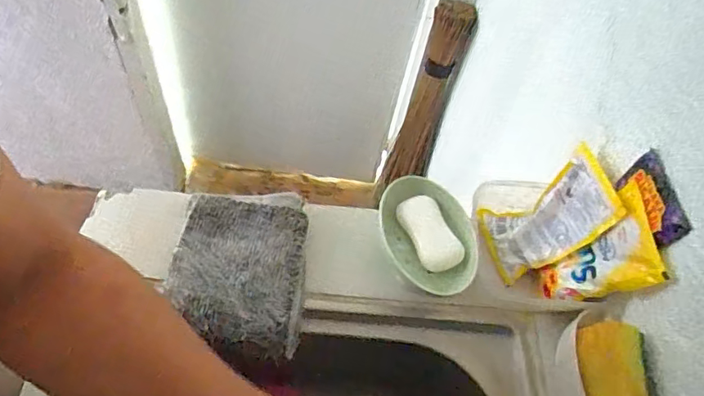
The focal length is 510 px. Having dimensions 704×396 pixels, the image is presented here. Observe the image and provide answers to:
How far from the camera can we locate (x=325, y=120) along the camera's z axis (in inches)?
52.71

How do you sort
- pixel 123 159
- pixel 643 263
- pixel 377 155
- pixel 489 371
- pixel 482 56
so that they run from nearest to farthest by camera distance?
pixel 643 263, pixel 489 371, pixel 482 56, pixel 123 159, pixel 377 155

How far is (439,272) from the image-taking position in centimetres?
48.7

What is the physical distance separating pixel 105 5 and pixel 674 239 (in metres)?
0.900

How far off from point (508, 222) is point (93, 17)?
80.2cm

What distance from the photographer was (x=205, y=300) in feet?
1.455

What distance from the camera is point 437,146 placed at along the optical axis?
3.872 ft

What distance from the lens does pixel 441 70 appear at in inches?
40.67

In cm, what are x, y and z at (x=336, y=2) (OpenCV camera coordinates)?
(-3.2, -39.1, 102.3)

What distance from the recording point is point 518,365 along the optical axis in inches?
18.71

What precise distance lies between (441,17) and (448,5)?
0.026 m

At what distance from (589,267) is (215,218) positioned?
34.7 cm

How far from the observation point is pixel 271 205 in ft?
1.664

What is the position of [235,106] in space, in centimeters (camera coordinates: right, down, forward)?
(-31.2, -24.4, 135.9)

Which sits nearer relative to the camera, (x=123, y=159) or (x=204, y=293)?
(x=204, y=293)

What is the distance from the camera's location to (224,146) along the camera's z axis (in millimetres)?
1447

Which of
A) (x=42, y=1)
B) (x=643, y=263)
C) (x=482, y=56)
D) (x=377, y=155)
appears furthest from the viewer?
(x=377, y=155)

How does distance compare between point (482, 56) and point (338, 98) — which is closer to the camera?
point (482, 56)

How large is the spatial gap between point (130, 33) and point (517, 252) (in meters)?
0.796

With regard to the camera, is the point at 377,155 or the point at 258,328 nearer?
the point at 258,328

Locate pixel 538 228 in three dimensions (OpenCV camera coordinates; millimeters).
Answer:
(181, 30, 512)

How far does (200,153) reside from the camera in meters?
1.463

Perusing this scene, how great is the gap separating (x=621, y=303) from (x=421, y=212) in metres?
0.184
